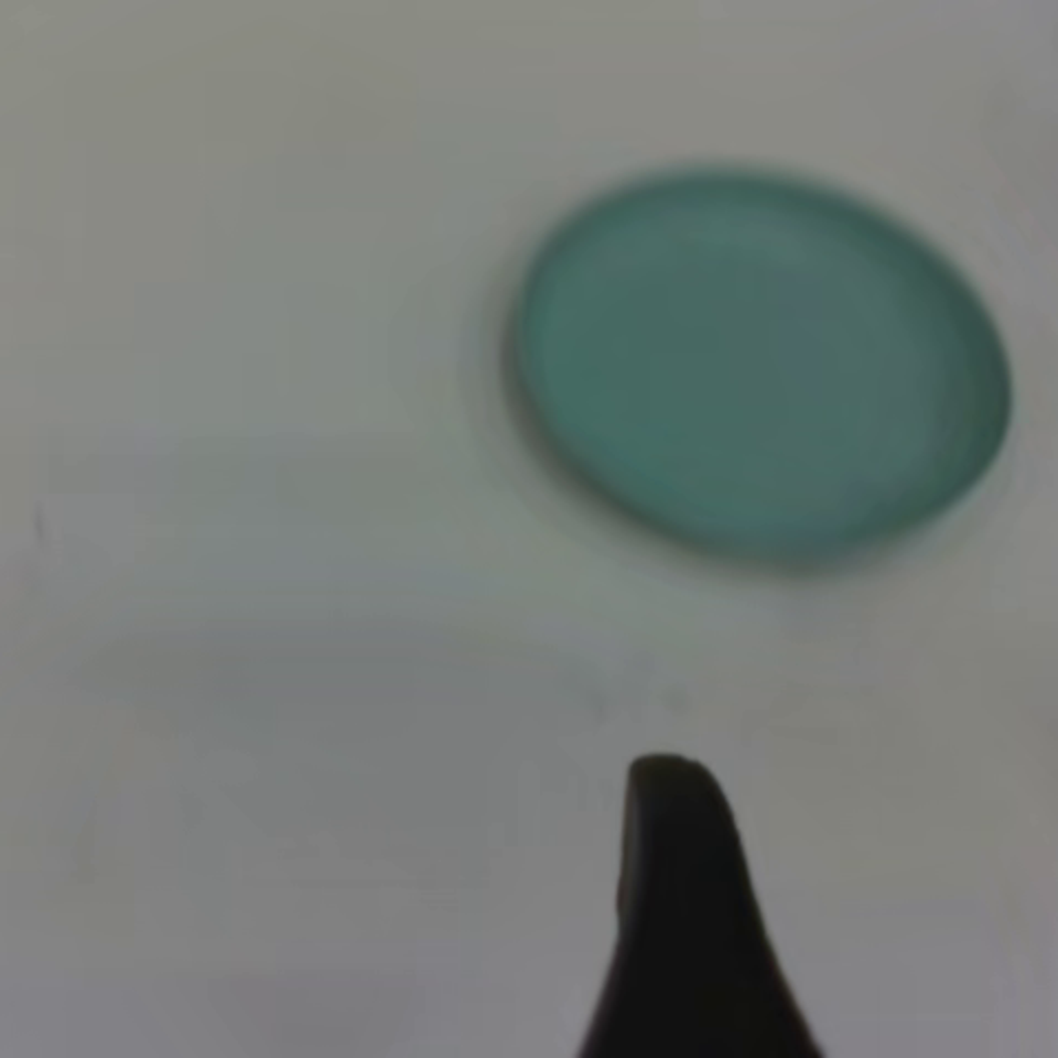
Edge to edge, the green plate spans 0.194 meters.
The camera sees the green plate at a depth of 0.553 meters.
